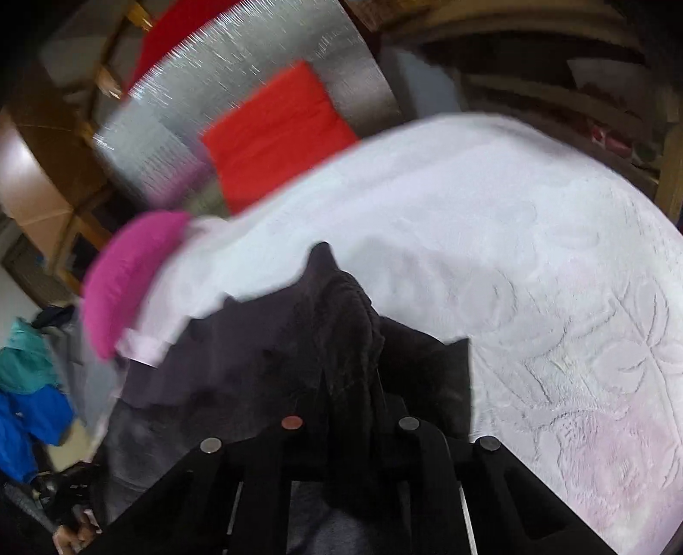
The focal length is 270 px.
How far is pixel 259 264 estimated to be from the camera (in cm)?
39.5

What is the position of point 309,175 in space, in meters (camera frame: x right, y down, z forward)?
(-0.070, -0.225, 0.551)

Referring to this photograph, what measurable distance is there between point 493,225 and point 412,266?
0.094 metres

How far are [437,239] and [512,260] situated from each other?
0.261ft

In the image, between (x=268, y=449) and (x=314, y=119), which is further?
(x=314, y=119)

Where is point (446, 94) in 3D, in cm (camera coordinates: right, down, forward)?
(36.6, -66.5, 72.5)

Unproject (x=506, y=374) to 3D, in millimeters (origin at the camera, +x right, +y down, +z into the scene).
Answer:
(112, 63, 146)

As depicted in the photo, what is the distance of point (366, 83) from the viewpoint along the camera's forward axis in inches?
26.56

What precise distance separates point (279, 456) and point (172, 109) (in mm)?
999

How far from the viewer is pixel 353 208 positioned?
365 millimetres

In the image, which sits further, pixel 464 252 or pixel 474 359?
pixel 464 252

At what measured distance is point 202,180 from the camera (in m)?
0.836

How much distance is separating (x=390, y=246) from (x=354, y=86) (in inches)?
27.66

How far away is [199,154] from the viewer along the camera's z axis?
2.501 ft

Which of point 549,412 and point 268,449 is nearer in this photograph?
point 268,449

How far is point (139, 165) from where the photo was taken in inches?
27.98

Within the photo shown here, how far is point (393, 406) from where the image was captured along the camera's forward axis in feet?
0.262

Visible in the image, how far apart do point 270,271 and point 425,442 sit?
13.20 inches

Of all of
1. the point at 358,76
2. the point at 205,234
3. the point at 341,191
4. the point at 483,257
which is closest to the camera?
the point at 483,257

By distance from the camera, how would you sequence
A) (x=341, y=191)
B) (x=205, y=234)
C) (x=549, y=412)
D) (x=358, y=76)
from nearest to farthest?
1. (x=549, y=412)
2. (x=341, y=191)
3. (x=205, y=234)
4. (x=358, y=76)

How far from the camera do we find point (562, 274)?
160 millimetres

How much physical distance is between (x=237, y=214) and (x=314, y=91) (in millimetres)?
411

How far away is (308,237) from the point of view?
37.3 cm
